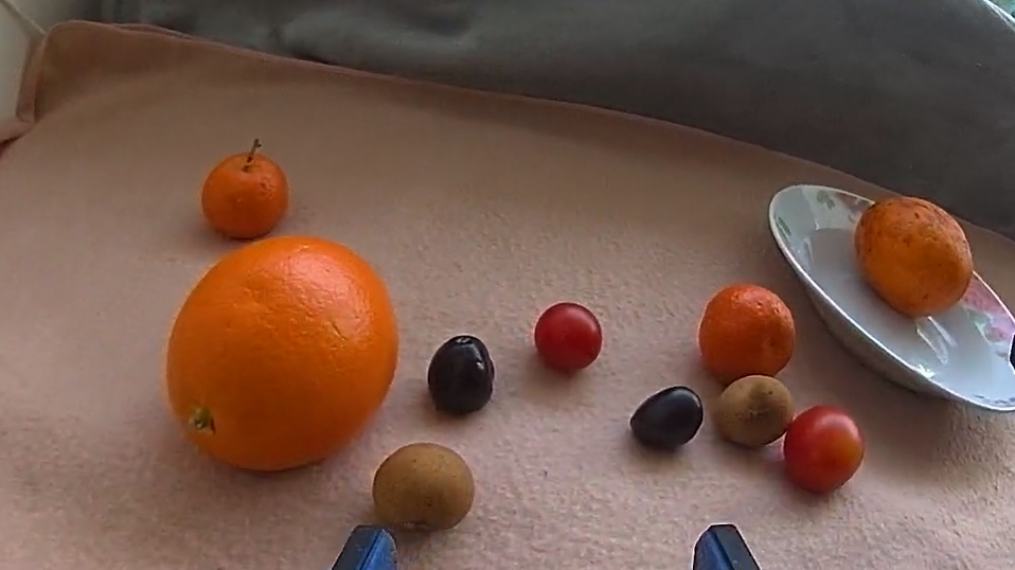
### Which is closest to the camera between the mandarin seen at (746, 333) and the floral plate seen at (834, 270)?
The mandarin.

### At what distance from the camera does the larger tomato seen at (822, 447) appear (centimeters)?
~22 centimeters.

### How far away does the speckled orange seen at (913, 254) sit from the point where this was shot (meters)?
~0.30 meters.

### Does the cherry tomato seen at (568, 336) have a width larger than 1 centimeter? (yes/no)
Yes.

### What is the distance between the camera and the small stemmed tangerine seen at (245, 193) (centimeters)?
~23 centimeters.

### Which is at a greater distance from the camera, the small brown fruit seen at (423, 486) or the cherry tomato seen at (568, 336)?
The cherry tomato.

